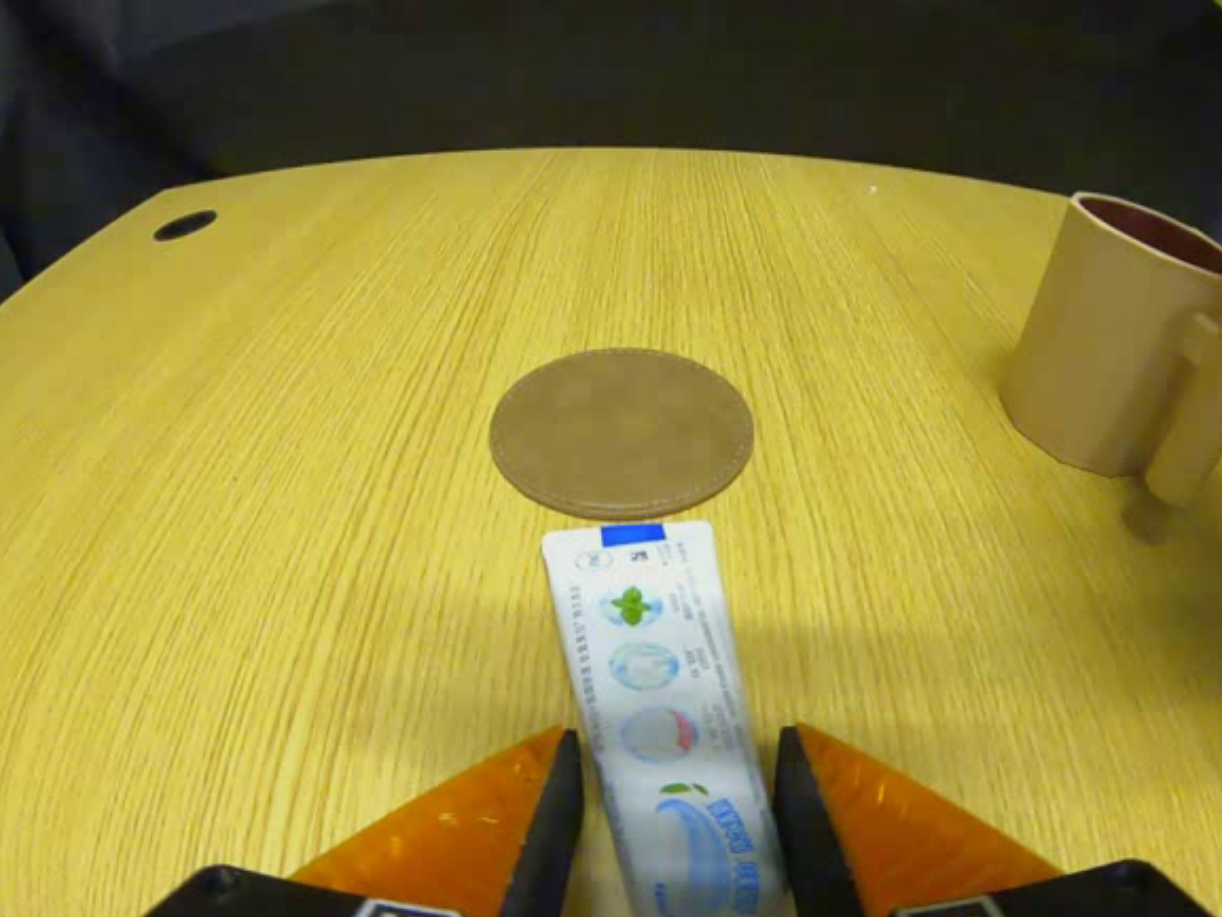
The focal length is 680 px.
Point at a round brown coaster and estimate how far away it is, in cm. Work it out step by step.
Pixel: (621, 433)
Endpoints: (490, 434), (752, 434)
Size in pixels = 752 - 490 = 262 px
Actual size ≈ 9.0 cm
Distance = focal length × actual size / size in pixels = 680 × 9.0 / 262 = 23.4 cm
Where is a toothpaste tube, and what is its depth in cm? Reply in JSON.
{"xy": [687, 757], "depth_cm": 13.7}
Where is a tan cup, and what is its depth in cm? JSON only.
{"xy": [1148, 337], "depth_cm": 17.9}
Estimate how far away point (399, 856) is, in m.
0.087
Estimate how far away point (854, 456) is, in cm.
22.6
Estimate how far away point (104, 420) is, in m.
0.220
